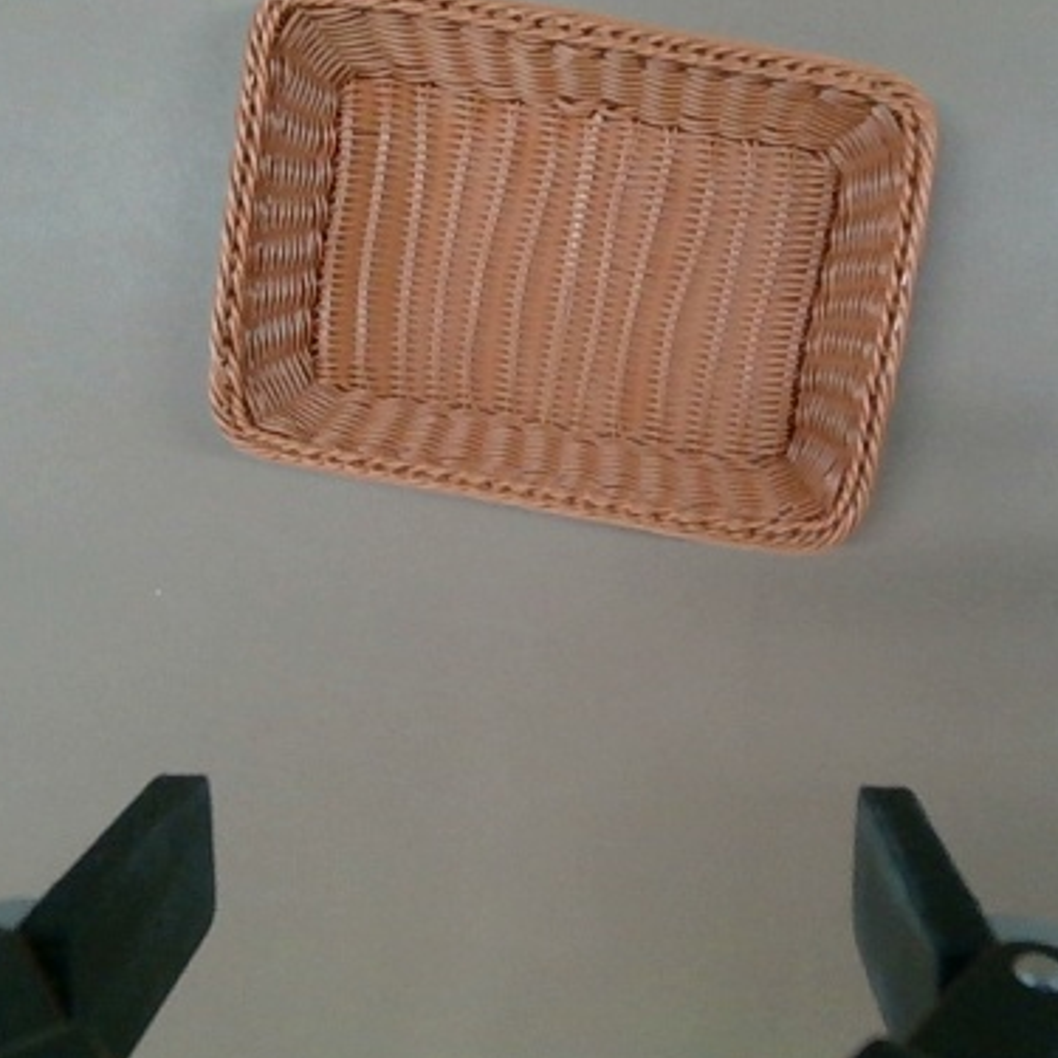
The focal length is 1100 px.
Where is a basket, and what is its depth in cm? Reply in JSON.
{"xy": [568, 263], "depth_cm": 60.5}
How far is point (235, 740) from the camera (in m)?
0.649
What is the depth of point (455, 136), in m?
0.596
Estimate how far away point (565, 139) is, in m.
0.596
